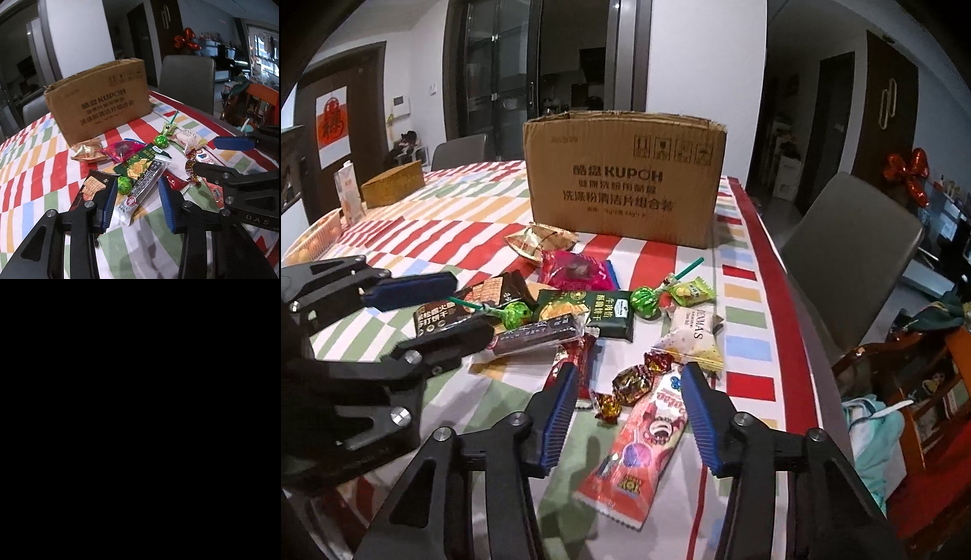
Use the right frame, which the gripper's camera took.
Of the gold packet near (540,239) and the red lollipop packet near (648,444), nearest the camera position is the red lollipop packet.
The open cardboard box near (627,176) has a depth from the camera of 10.7 in.
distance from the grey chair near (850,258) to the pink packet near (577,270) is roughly 25.0 in
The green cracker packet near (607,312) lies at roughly 8.4 in from the camera.
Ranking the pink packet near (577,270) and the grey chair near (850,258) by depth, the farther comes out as the grey chair.
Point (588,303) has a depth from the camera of 8.7 in.
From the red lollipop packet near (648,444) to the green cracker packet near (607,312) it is 4.3 in.
